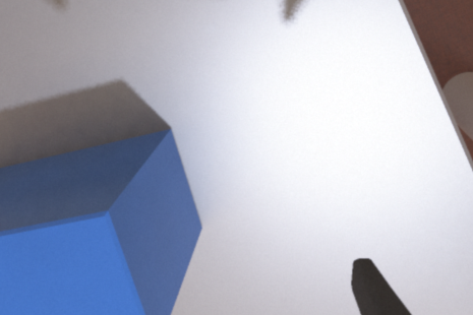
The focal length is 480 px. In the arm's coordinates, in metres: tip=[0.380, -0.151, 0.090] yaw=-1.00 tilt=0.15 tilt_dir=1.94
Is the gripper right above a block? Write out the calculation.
Block: at (42, 247)
Spot straight below the gripper: (240, 103)
Offset right in the image ≈ -0.054 m
Offset up in the image ≈ -0.027 m
Image right, in the arm's axes = (cos(yaw), sin(yaw)) = (cos(-1.00), sin(-1.00)) = (0.540, -0.841)
Image up, in the arm's axes = (-sin(yaw), cos(yaw)) = (0.841, 0.540)
Move = offset right × image right + offset up × image up = -0.054 × (0.540, -0.841) + (-0.027) × (0.841, 0.540) = (-0.052, 0.031) m
New position = tip + move = (0.380, -0.151) + (-0.052, 0.031) = (0.328, -0.120) m
Length of the move = √((-0.052)² + 0.031²) = 0.061 m
Lined up (within 0.02 m)? 0.061 ≥ 0.02, so no
